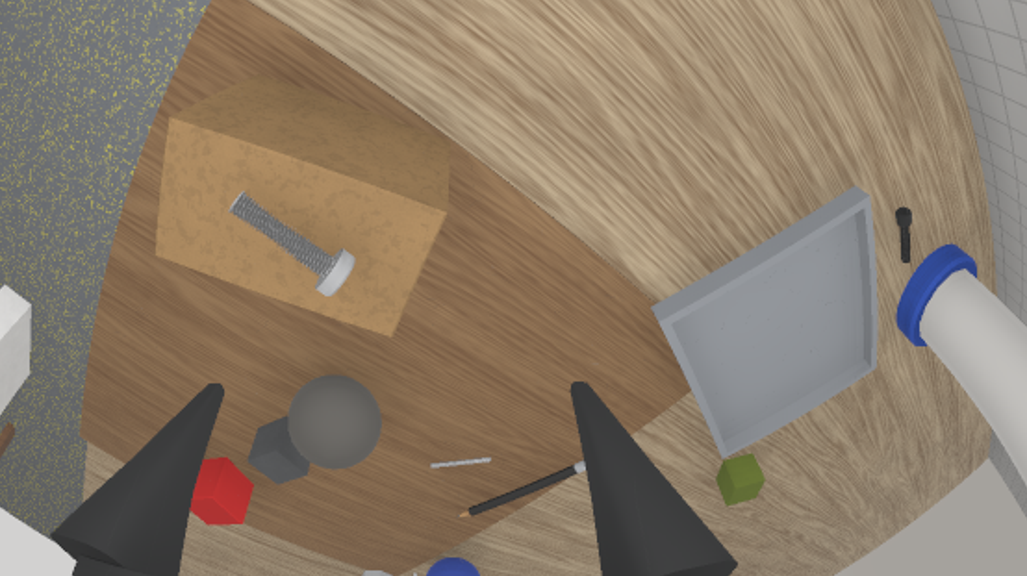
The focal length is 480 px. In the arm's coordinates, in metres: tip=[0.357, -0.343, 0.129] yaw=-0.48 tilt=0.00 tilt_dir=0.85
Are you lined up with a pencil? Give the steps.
Pencil: pixel (525, 489)
Where the gripper would land: (401, 298)
Error right in the picture ≈ 0.068 m
Error up in the picture ≈ -0.236 m
Picture right, in the arm's axes = (cos(yaw), sin(yaw)) = (cos(-0.48), sin(-0.48)) = (0.887, -0.462)
Picture up, in the arm's axes = (-sin(yaw), cos(yaw)) = (0.462, 0.887)
Move = error right × picture right + error up × picture up = 0.068 × (0.887, -0.462) + (-0.236) × (0.462, 0.887) = (-0.049, -0.241) m
Target = tip + move = (0.357, -0.343) + (-0.049, -0.241) = (0.308, -0.584) m
Length of the move = √((-0.049)² + (-0.241)²) = 0.246 m
Lined up (within 0.02 m)? 0.246 ≥ 0.02, so no
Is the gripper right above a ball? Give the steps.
Ball: pixel (334, 421)
Where the gripper would land: (401, 298)
Error right in the picture ≈ -0.049 m
Error up in the picture ≈ -0.102 m
Picture right, in the arm's axes = (cos(yaw), sin(yaw)) = (cos(-0.48), sin(-0.48)) = (0.887, -0.462)
Picture up, in the arm's axes = (-sin(yaw), cos(yaw)) = (0.462, 0.887)
Move = error right × picture right + error up × picture up = -0.049 × (0.887, -0.462) + (-0.102) × (0.462, 0.887) = (-0.091, -0.068) m
Target = tip + move = (0.357, -0.343) + (-0.091, -0.068) = (0.266, -0.411) m
Length of the move = √((-0.091)² + (-0.068)²) = 0.114 m
Lined up (within 0.02 m)? 0.114 ≥ 0.02, so no
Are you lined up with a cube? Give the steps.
Cube: pixel (277, 452)
Where the gripper would land: (401, 298)
Error right in the picture ≈ -0.103 m
Error up in the picture ≈ -0.154 m
Picture right, in the arm's axes = (cos(yaw), sin(yaw)) = (cos(-0.48), sin(-0.48)) = (0.887, -0.462)
Picture up, in the arm's axes = (-sin(yaw), cos(yaw)) = (0.462, 0.887)
Move = error right × picture right + error up × picture up = -0.103 × (0.887, -0.462) + (-0.154) × (0.462, 0.887) = (-0.163, -0.089) m
Target = tip + move = (0.357, -0.343) + (-0.163, -0.089) = (0.194, -0.432) m
Length of the move = √((-0.163)² + (-0.089)²) = 0.186 m
Lined up (within 0.02 m)? 0.186 ≥ 0.02, so no
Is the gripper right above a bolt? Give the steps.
Bolt: pixel (295, 245)
Where the gripper would land: (401, 298)
Error right in the picture ≈ -0.029 m
Error up in the picture ≈ 0.028 m
Picture right, in the arm's axes = (cos(yaw), sin(yaw)) = (cos(-0.48), sin(-0.48)) = (0.887, -0.462)
Picture up, in the arm's axes = (-sin(yaw), cos(yaw)) = (0.462, 0.887)
Move = error right × picture right + error up × picture up = -0.029 × (0.887, -0.462) + 0.028 × (0.462, 0.887) = (-0.013, 0.038) m
Target = tip + move = (0.357, -0.343) + (-0.013, 0.038) = (0.344, -0.305) m
Length of the move = √((-0.013)² + 0.038²) = 0.040 m
Lined up (within 0.02 m)? 0.040 ≥ 0.02, so no
